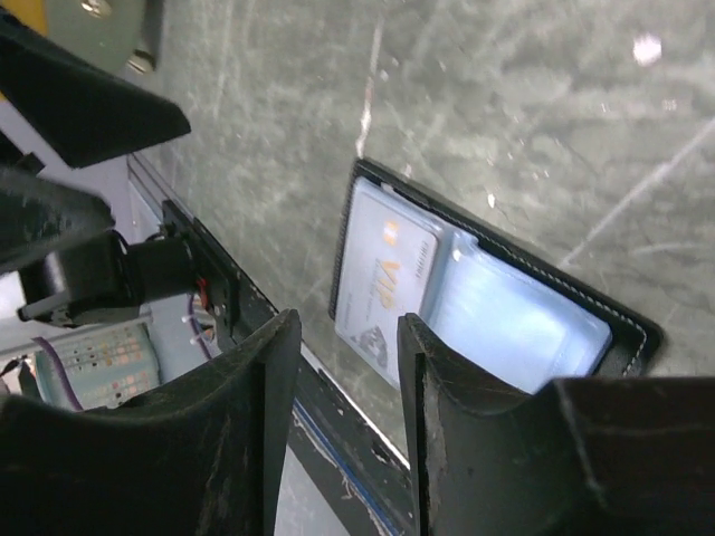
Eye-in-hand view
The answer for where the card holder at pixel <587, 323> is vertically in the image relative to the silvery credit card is down.
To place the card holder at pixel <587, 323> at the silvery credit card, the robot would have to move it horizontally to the left in the image.
